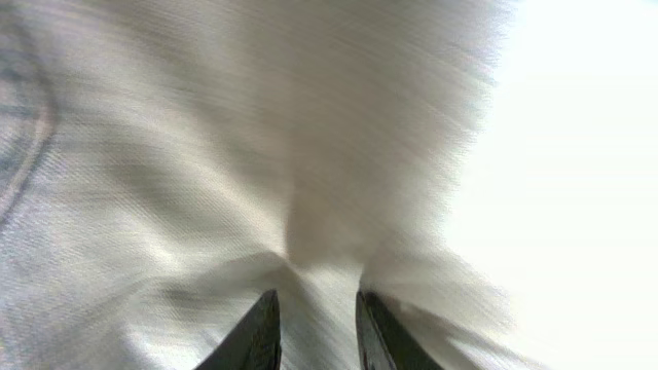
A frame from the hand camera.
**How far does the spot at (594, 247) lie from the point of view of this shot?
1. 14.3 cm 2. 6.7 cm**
2.

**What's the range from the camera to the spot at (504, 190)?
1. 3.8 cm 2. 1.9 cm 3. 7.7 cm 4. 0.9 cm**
3.

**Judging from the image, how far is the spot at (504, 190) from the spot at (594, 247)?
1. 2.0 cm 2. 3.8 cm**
1.

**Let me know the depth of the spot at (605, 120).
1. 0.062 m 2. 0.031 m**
1.

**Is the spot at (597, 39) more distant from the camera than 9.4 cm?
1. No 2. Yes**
1.

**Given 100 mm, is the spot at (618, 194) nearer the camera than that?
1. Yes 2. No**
1.

